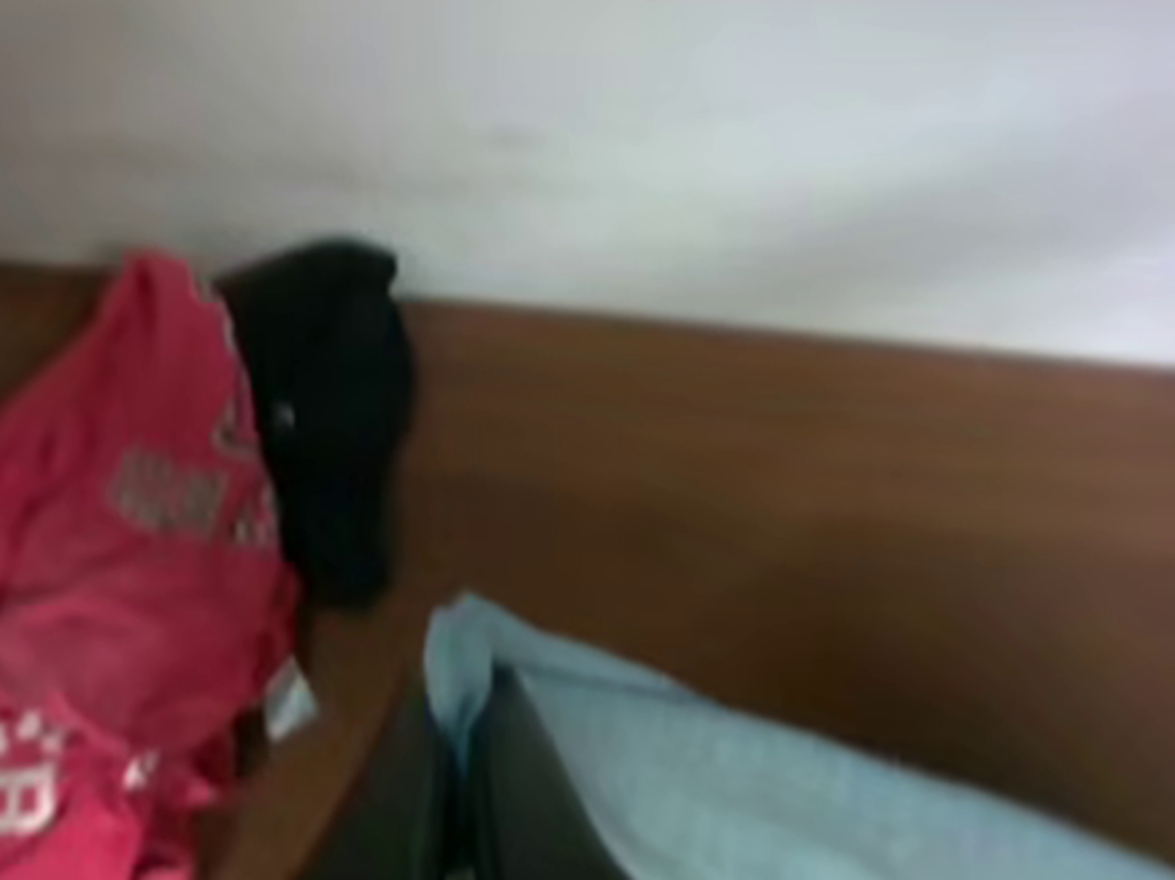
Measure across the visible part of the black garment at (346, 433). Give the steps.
True span ~ 25.4 cm
Edges: (300, 249), (385, 587)
Span in pixels = sqrt((385 - 300)**2 + (587 - 249)**2) = 349 px
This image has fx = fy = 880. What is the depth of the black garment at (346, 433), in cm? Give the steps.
Depth = focal length * true span / span in pixels = 880 * 25.4 / 349 = 64.0 cm
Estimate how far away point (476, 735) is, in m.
0.08
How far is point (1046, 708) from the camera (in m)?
0.52
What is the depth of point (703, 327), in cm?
67.2
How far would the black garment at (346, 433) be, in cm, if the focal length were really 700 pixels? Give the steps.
Depth = focal length * true span / span in pixels = 700 * 25.4 / 349 = 50.9 cm
